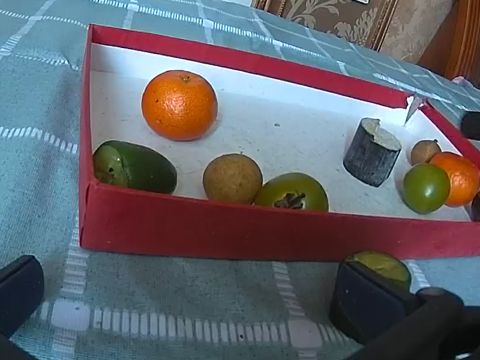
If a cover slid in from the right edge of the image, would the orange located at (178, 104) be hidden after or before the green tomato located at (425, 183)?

After.

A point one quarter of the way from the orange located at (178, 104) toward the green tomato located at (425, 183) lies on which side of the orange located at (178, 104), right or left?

Right.

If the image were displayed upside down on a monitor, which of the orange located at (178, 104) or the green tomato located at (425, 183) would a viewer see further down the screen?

The orange.

